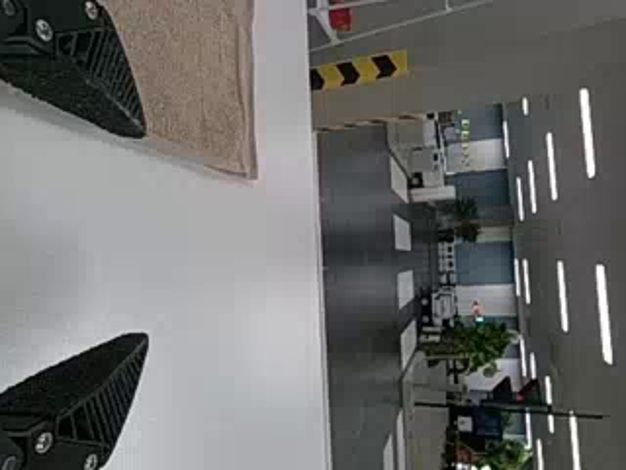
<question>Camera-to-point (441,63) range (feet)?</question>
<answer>6.8 feet</answer>
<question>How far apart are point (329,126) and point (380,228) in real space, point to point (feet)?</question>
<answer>9.3 feet</answer>
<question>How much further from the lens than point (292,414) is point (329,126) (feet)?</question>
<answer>8.0 feet</answer>
